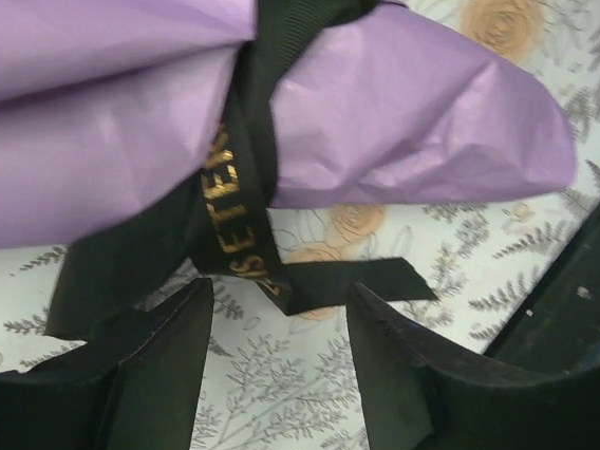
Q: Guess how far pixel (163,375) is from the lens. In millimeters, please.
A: about 87mm
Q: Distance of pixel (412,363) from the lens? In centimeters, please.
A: about 7.7cm
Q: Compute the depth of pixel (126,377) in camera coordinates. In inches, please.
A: about 2.6in
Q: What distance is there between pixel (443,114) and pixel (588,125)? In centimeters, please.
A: about 11.9cm
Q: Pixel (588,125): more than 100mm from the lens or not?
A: yes
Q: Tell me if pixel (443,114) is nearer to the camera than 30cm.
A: yes
